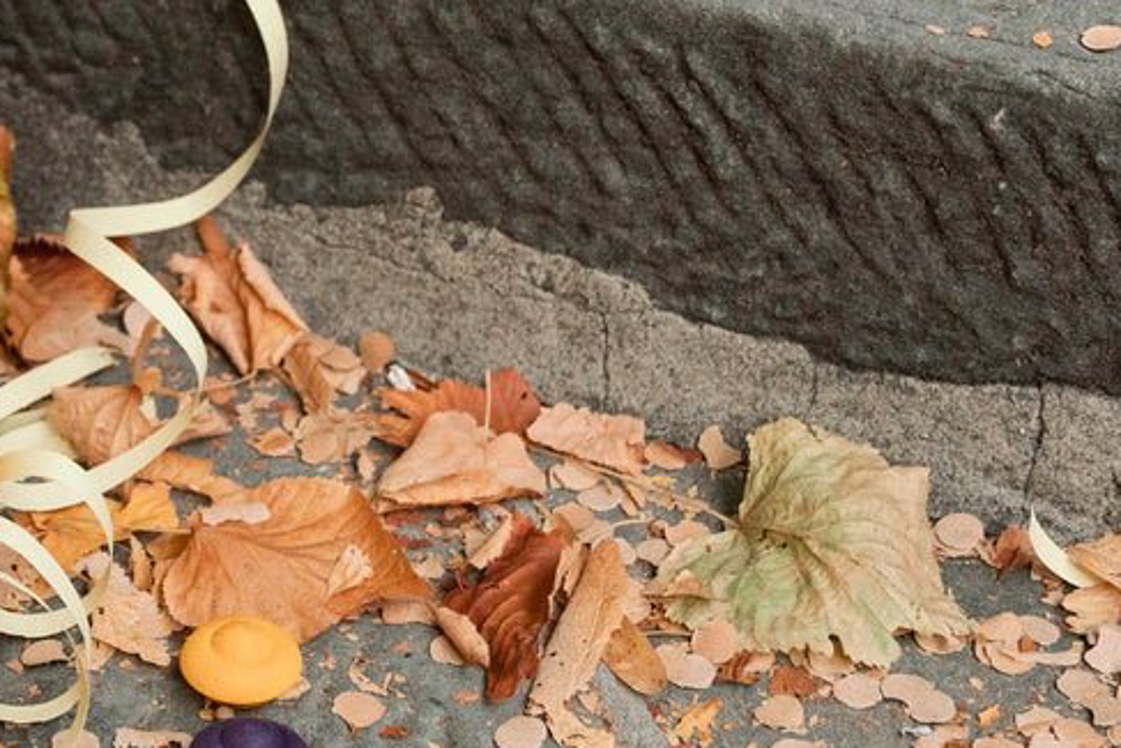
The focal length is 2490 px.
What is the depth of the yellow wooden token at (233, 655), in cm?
55.3
